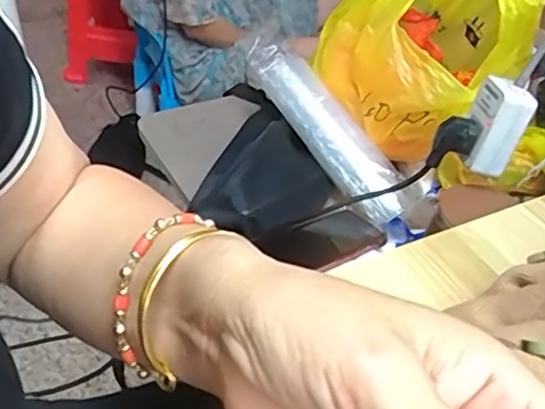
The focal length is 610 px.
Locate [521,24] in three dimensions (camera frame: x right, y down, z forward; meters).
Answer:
(0.266, -0.192, 0.635)

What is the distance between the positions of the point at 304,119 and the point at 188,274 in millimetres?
577

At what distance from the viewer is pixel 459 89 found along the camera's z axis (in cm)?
67.6

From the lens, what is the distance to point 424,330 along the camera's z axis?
0.174m

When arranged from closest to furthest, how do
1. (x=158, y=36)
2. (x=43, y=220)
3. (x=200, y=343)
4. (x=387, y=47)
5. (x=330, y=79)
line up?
(x=200, y=343) < (x=43, y=220) < (x=387, y=47) < (x=330, y=79) < (x=158, y=36)

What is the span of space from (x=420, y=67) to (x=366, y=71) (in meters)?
0.076

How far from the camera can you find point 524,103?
55.8cm

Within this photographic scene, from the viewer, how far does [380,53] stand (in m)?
0.738

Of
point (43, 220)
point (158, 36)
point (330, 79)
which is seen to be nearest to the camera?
point (43, 220)

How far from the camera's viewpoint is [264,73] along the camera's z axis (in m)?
0.820

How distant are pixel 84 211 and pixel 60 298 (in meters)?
0.045

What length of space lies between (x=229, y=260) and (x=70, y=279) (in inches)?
4.95

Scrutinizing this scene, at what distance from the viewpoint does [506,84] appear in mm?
572

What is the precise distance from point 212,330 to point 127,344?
0.078m

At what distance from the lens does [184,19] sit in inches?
51.84

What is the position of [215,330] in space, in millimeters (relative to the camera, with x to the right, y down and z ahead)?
(-18, 41, 200)

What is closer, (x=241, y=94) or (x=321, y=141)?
(x=321, y=141)

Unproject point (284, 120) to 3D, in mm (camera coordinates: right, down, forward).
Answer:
(16, -114, 823)

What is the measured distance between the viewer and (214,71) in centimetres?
143.2

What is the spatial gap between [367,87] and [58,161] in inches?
20.40

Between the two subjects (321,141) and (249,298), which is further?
(321,141)

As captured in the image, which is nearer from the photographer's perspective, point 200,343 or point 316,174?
point 200,343

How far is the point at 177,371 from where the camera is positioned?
0.776ft
